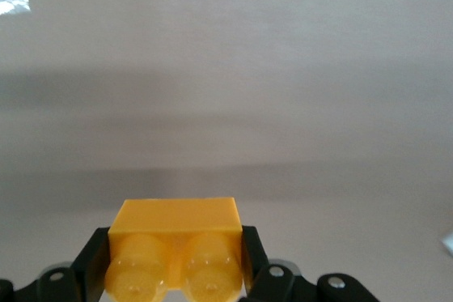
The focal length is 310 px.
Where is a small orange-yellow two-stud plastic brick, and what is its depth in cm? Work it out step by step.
Position in the image: (170, 244)
Edges: (110, 255), (241, 253)
Apparent span = √((241 - 110)² + (255 - 253)²) = 131 px
True span ≈ 6.0 cm
Depth = focal length × true span / apparent span = 310 × 6.0 / 131 = 14.2 cm
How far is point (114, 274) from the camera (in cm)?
12.9
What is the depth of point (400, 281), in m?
0.30
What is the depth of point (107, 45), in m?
0.23
